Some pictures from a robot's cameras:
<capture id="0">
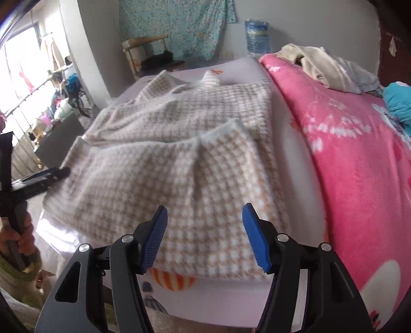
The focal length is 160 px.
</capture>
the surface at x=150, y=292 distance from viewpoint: 12.7cm
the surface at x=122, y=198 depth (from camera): 18.5cm
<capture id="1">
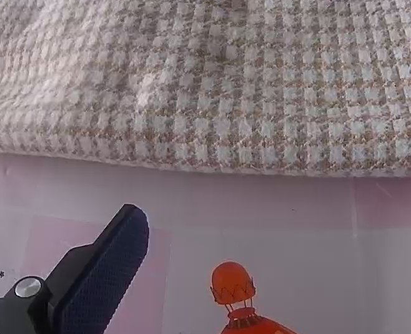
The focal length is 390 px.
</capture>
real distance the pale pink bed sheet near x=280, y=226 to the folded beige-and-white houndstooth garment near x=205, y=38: 11.7cm
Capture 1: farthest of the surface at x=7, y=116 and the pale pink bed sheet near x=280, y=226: the surface at x=7, y=116
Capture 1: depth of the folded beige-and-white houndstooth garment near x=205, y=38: 22.2cm
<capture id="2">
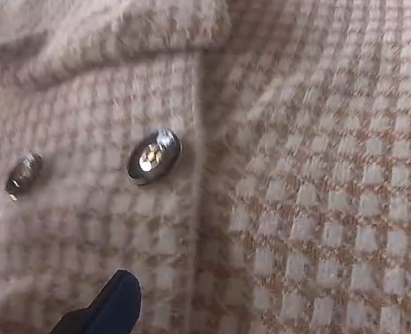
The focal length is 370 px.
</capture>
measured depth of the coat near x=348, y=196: 12.6cm
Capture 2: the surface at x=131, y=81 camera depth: 18.9cm
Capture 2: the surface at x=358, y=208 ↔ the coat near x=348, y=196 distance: 0.6cm
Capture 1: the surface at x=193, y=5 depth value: 23.0cm
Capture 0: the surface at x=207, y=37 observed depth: 129.0cm
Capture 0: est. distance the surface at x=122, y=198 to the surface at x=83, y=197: 7.7cm
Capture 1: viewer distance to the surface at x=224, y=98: 20.4cm
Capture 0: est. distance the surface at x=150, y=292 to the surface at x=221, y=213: 12.2cm
